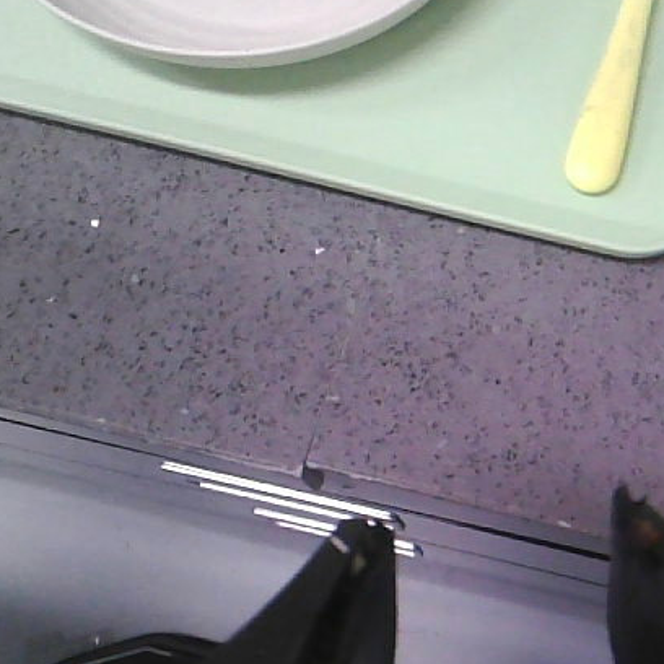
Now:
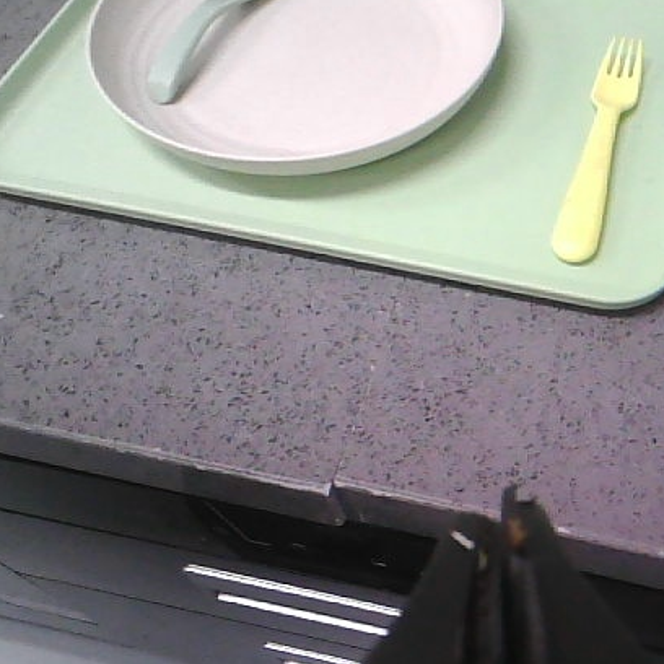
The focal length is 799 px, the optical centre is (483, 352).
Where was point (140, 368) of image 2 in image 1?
[74, 318]
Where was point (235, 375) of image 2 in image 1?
[186, 329]
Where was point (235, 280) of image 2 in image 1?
[180, 204]
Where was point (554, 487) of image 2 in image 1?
[555, 474]
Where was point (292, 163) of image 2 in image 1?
[243, 56]
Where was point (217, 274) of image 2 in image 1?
[158, 195]
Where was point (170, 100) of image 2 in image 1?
out of view
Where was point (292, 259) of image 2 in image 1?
[248, 177]
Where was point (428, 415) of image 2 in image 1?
[414, 384]
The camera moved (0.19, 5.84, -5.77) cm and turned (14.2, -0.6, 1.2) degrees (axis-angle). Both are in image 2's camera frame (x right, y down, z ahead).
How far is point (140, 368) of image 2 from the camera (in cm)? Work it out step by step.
Match in image 1: (74, 318)
Lens distortion: small
Corrected for the turn = (74, 318) rotated by (-14.2, 0.6, -1.2) degrees = (77, 527)
Shift in y = 527 − 368 = 159 px
Pixels from centre = 527 − 352 = 175 px
Depth = (focal length × move down − pixels from centre × move ahead) ÷ shift = (799 × 5.84 − 175 × (-5.77)) ÷ 159 = (4666.16 − (-1009.75)) ÷ 159 = 5675.91 ÷ 159 = 35.7 cm
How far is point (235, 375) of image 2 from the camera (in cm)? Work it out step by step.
Match in image 1: (186, 329)
Lens distortion: small
Corrected for the turn = (186, 329) rotated by (-14.2, 0.6, -1.2) degrees = (190, 536)
Shift in y = 536 − 375 = 161 px
Pixels from centre = 536 − 352 = 184 px
Depth = (focal length × move down − pixels from centre × move ahead) ÷ shift = (799 × 5.84 − 184 × (-5.77)) ÷ 161 = (4666.16 − (-1061.68)) ÷ 161 = 5727.84 ÷ 161 = 35.6 cm
